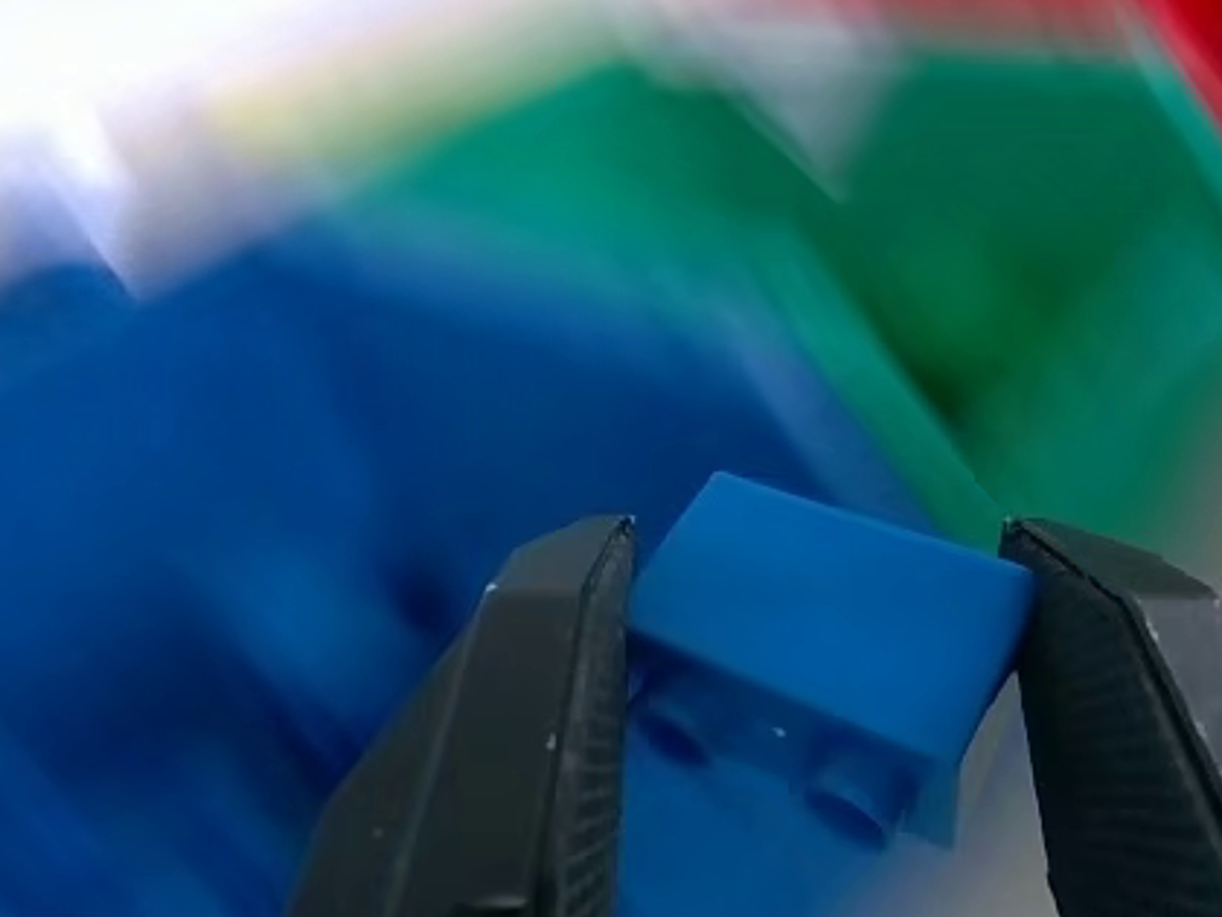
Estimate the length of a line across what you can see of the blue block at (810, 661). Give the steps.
Real span ~ 2.3 cm
Endpoints: (773, 771), (859, 517)
Span in pixels = sqrt((859 - 773)**2 + (771 - 517)**2) = 268 px
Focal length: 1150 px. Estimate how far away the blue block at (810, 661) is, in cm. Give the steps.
Depth = focal length * real span / span in pixels = 1150 * 2.3 / 268 = 9.9 cm
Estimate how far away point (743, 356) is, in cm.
14.7
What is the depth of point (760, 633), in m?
0.09
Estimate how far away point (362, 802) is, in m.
0.07
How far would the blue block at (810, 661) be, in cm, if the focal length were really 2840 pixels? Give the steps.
Depth = focal length * real span / span in pixels = 2840 * 2.3 / 268 = 24.4 cm
